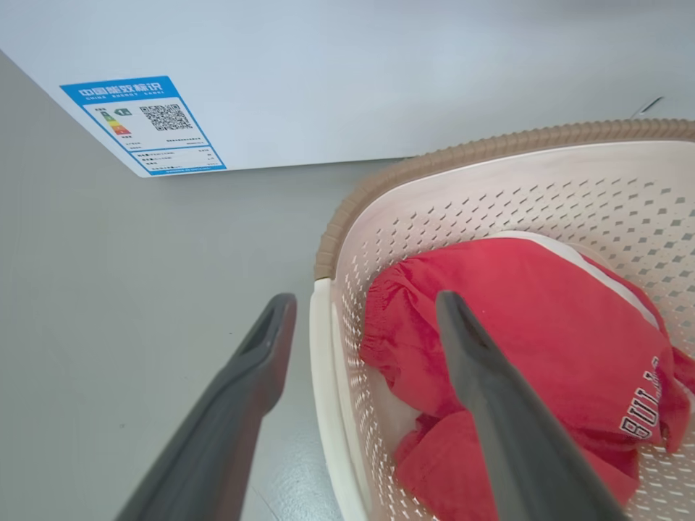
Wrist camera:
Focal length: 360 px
what's the real distance the surface at (630, 377) to the surface at (467, 448)
A. 6.1 in
B. 4.3 in
=> B.
Compute the depth of the surface at (438, 402) in camera coordinates.
A. 9.0 in
B. 4.3 in
C. 18.7 in
=> A.
What's the distance from my viewpoint to the surface at (630, 377)?
A. 13.1 in
B. 8.1 in
C. 4.9 in
D. 3.0 in
=> B.
Find the depth of the surface at (3, 229).
A. 23.9 in
B. 12.9 in
C. 44.3 in
D. 81.9 in
=> B.
